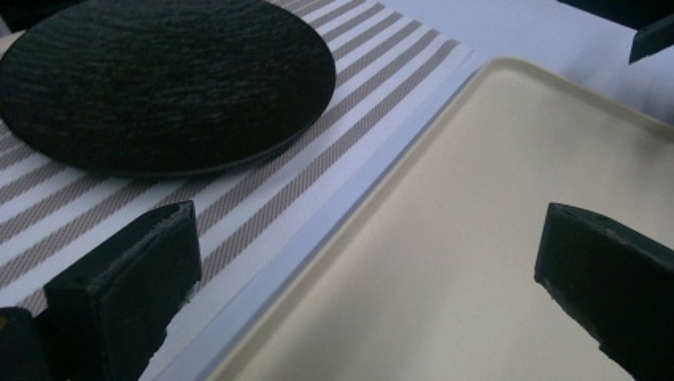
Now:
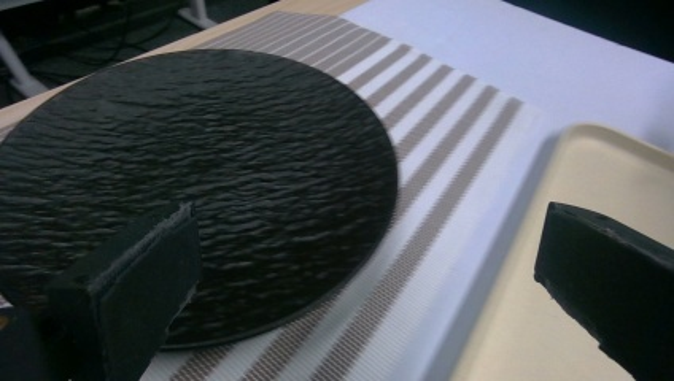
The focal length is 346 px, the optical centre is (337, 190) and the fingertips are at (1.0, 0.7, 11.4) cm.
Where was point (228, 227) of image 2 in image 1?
[195, 116]
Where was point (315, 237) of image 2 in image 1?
[262, 123]
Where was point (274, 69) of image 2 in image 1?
[241, 5]
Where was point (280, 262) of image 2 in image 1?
[234, 137]
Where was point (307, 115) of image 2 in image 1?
[267, 42]
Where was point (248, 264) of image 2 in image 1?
[210, 138]
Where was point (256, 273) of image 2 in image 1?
[215, 143]
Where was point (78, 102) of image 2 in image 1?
[72, 22]
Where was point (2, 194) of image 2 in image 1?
[14, 81]
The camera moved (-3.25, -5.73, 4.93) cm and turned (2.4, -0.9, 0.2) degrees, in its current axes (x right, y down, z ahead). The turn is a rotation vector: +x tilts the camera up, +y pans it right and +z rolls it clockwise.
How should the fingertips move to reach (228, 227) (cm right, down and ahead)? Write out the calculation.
Same point in image 1: (195, 116)
Lens distortion: small
Corrected for the turn = (195, 116) rotated by (-2.4, 0.9, -0.2) degrees = (202, 132)
Disparity in y = 132 - 227 = -95 px
Pixels from centre = 132 - 190 = -58 px
Depth = (focal length * move down - pixels from centre * move ahead) / disparity = (346 * (-5.73) - (-58) * 4.93) / (-95) = (-1982.58 - (-285.94)) / (-95) = -1696.64 / (-95) = 17.9 cm
Right of the camera = (x - centre x) * depth / focal length = (228 - 337) * 17.9 / 346 = -5.6 cm
Down from the camera = (y - centre y) * depth / focal length = (227 - 190) * 17.9 / 346 = 1.9 cm
Offset = (right, down, depth) - fingertips = (-5.6, 1.9, 17.9) - (1.0, 0.7, 11.4) = (-6.6, 1.2, 6.5) cm
If I closed now, would that point be between the fingertips? no
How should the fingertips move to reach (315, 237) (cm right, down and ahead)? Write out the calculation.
Same point in image 1: (262, 123)
Lens distortion: small
Corrected for the turn = (262, 123) rotated by (-2.4, 0.9, -0.2) degrees = (268, 138)
Disparity in y = 138 - 237 = -99 px
Pixels from centre = 138 - 190 = -52 px
Depth = (focal length * move down - pixels from centre * move ahead) / disparity = (346 * (-5.73) - (-52) * 4.93) / (-99) = (-1982.58 - (-256.36)) / (-99) = -1726.22 / (-99) = 17.4 cm
Right of the camera = (x - centre x) * depth / focal length = (315 - 337) * 17.4 / 346 = -1.1 cm
Down from the camera = (y - centre y) * depth / focal length = (237 - 190) * 17.4 / 346 = 2.4 cm
Offset = (right, down, depth) - fingertips = (-1.1, 2.4, 17.4) - (1.0, 0.7, 11.4) = (-2.1, 1.7, 6.0) cm
If I closed now, would that point be between the fingertips? no
